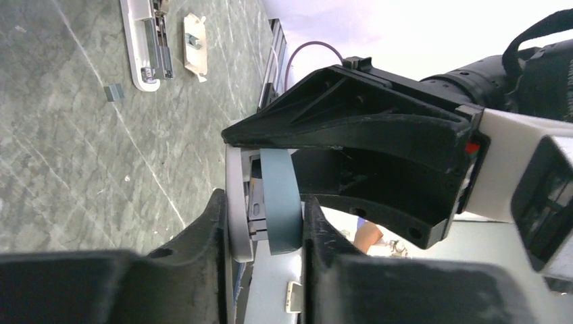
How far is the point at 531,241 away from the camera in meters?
0.111

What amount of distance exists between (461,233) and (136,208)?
9.129ft

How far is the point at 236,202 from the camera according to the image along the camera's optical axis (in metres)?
0.127

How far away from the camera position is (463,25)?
0.662m

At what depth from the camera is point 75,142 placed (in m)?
0.218

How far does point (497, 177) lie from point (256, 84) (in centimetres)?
49.5

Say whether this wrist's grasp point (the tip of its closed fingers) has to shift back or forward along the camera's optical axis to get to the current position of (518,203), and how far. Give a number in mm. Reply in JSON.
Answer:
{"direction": "back", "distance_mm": 25}

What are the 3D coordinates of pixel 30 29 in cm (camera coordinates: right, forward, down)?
(-16.7, 19.0, -8.8)

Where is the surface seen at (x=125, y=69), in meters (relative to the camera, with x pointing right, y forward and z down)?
(-0.146, 0.264, -0.086)

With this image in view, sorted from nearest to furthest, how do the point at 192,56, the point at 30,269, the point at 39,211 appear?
the point at 30,269 < the point at 39,211 < the point at 192,56

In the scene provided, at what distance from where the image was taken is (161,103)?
0.311m

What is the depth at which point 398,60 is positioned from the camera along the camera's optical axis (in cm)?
77.4

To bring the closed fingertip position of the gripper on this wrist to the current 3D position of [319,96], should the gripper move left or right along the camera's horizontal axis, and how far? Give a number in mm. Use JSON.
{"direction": "right", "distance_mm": 26}

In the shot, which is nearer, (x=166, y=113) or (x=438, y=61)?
(x=166, y=113)

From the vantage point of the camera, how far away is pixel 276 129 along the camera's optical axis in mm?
161

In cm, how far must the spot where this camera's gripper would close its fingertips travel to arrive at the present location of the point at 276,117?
5.0

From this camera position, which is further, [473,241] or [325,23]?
[473,241]

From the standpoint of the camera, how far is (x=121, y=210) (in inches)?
10.24

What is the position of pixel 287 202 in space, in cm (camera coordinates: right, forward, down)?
(0.1, 12.3, 1.6)

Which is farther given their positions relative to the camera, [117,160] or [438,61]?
[438,61]

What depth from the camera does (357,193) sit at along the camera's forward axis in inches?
6.81

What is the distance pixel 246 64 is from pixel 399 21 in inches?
15.54

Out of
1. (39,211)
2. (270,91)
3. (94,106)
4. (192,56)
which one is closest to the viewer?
(39,211)

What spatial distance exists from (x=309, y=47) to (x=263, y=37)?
203 mm

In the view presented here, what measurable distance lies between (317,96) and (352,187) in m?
0.061

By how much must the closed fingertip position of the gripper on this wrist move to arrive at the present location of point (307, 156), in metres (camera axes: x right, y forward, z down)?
(0.021, 0.049, -0.022)

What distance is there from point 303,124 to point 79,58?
188mm
